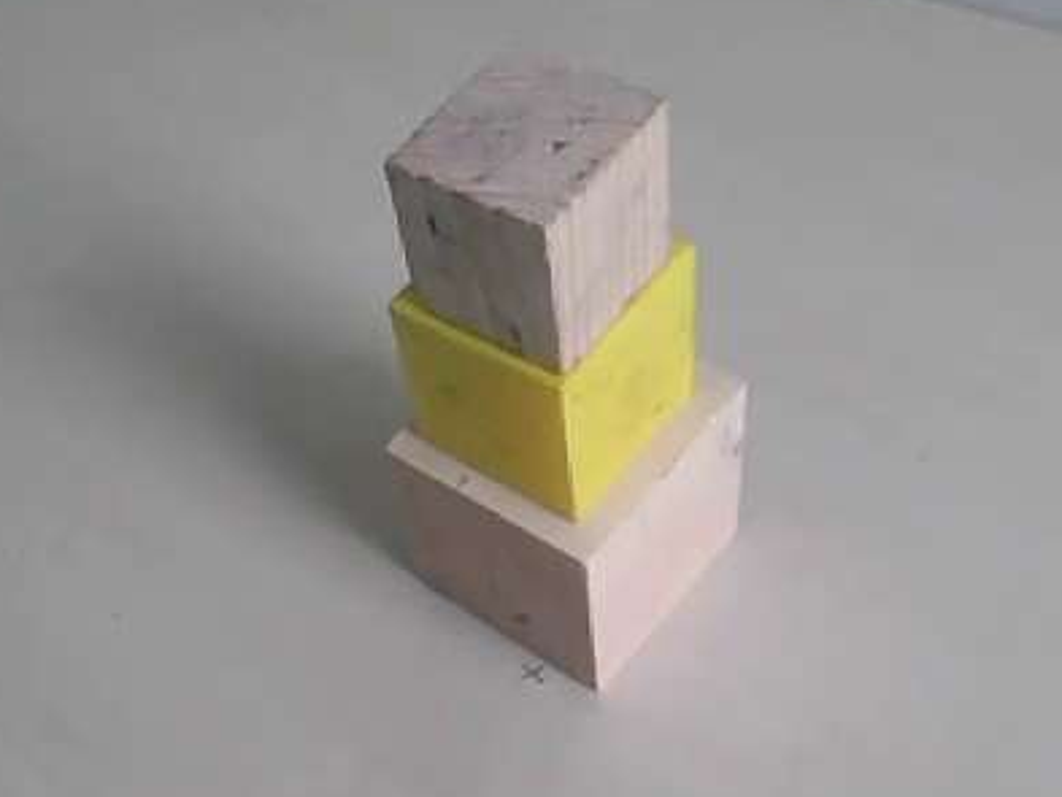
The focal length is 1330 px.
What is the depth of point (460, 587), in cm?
46.4
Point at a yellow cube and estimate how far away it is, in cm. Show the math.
Position in the image: (558, 436)
Edge pixels: (418, 418), (695, 368)
Span in pixels = √((695 - 418)² + (418 - 368)²) = 281 px
Physical span ≈ 8.3 cm
Distance = focal length × physical span / span in pixels = 1330 × 8.3 / 281 = 39.3 cm
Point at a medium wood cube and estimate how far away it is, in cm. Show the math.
Position in the image: (533, 182)
Edge pixels: (438, 315), (630, 88)
Span in pixels = √((630 - 438)² + (315 - 88)²) = 297 px
Physical span ≈ 7.5 cm
Distance = focal length × physical span / span in pixels = 1330 × 7.5 / 297 = 33.6 cm
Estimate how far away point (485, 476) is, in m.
0.41
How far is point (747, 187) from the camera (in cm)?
57.6
